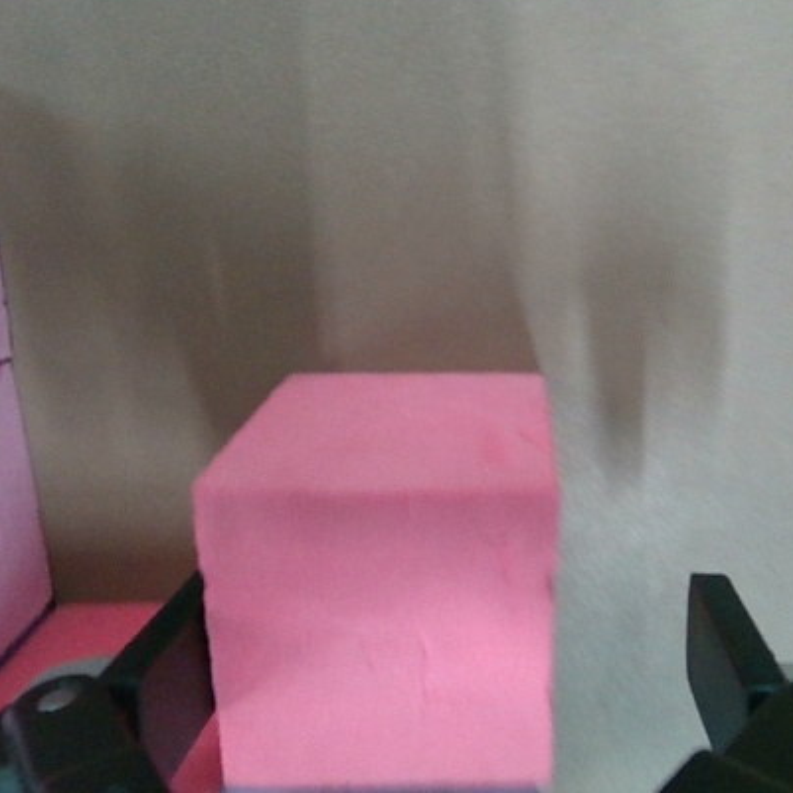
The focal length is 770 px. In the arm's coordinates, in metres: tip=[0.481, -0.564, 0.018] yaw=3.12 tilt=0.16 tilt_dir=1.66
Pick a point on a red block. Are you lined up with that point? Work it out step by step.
Red block: at (382, 608)
Spot straight below the gripper: (462, 616)
Gap right in the image ~ -0.011 m
Gap up in the image ~ 0.027 m
Image right, in the arm's axes = (cos(yaw), sin(yaw)) = (cos(3.12), sin(3.12)) = (-1.000, 0.022)
Image up, in the arm's axes = (-sin(yaw), cos(yaw)) = (-0.022, -1.000)
Move = gap right * image right + gap up * image up = -0.011 * (-1.000, 0.022) + 0.027 * (-0.022, -1.000) = (0.010, -0.027) m
New position = tip + move = (0.481, -0.564) + (0.010, -0.027) = (0.491, -0.591) m
Distance to move = sqrt(0.010**2 + (-0.027)**2) = 0.029 m
Lined up (within 0.02 m)? 0.029 >= 0.02, so no
